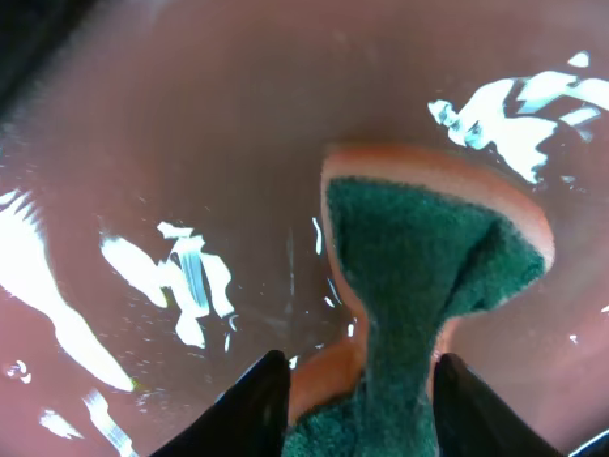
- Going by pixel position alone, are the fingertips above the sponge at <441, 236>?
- No.
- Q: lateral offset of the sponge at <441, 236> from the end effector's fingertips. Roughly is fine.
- I need to move sideways to line up with the sponge at <441, 236>, and the move is 2 cm right.
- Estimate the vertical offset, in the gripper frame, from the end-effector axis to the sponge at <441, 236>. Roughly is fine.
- The gripper's vertical error to the sponge at <441, 236>, expressed in its own frame, is 3 cm up.
